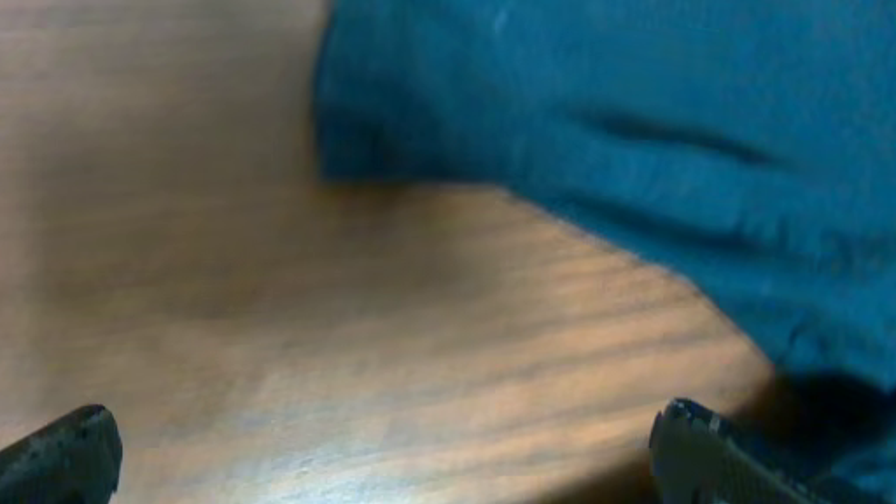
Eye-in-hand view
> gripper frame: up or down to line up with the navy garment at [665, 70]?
Move up.
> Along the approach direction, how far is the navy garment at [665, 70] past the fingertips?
The navy garment at [665, 70] is 0.139 m ahead.
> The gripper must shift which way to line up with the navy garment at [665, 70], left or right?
Right, no doubt.
